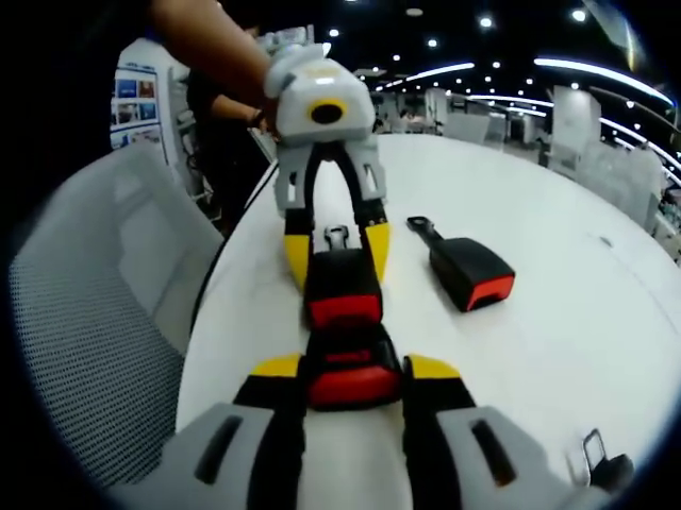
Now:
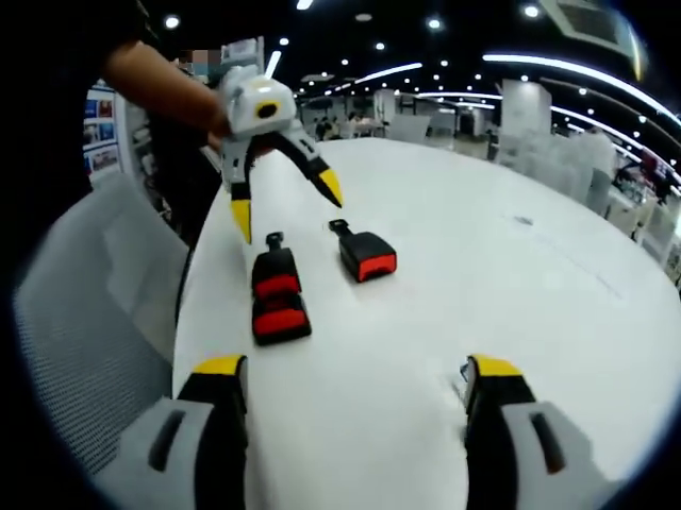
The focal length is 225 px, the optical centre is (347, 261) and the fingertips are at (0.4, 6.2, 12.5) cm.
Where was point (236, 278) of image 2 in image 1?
[278, 274]
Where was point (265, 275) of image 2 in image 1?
[329, 291]
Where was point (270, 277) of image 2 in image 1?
[338, 296]
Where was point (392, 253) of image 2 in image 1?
[510, 274]
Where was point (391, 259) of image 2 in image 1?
[507, 282]
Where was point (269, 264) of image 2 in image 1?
[333, 272]
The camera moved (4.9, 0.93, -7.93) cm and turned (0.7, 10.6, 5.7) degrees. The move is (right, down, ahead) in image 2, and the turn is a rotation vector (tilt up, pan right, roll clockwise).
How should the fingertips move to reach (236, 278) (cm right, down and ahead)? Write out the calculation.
Same point in image 1: (278, 274)
Lens distortion: small
With the camera's turn undone = (278, 274) rotated by (-0.7, -10.6, -5.7) degrees = (231, 287)
Disparity in y = 287 - 278 = 9 px, too small to triangulate
Depth by eye ≈ 25.8 cm
Right of the camera ≈ -13.9 cm
Down from the camera ≈ 2.2 cm
Offset = (right, down, depth) - fingertips = (-13.9, 2.2, 25.8) - (0.4, 6.2, 12.5) = (-14.3, -4.0, 13.3) cm
Between the fingers? no
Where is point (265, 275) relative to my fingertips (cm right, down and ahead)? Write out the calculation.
Same point in image 1: (329, 291)
Lens distortion: too large to triangulate
Depth by eye ≈ 21.8 cm
Right of the camera ≈ -8.3 cm
Down from the camera ≈ 1.5 cm
Offset = (right, down, depth) - fingertips = (-8.3, 1.5, 21.8) - (0.4, 6.2, 12.5) = (-8.7, -4.7, 9.3) cm
Between the fingers? no
